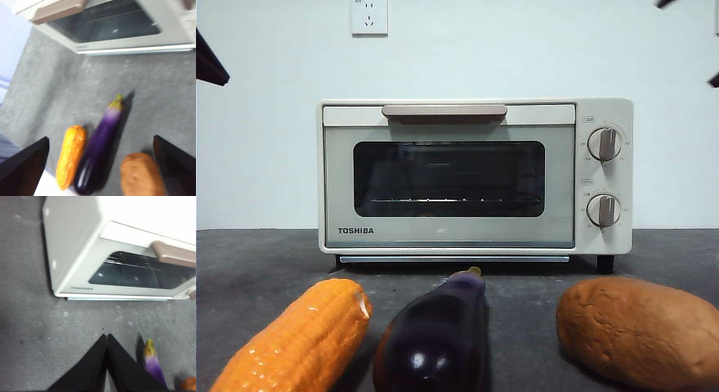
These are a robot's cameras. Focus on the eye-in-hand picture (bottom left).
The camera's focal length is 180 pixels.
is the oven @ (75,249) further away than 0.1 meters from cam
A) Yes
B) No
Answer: A)
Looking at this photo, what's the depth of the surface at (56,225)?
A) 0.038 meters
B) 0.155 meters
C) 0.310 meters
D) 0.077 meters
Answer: C)
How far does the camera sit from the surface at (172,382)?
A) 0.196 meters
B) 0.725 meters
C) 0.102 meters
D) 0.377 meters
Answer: D)
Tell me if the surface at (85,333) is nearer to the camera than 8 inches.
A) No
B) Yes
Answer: A)
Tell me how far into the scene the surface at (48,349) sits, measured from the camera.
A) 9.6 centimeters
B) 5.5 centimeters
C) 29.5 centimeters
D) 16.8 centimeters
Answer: C)
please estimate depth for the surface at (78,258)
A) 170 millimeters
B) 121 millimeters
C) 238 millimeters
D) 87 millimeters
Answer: C)
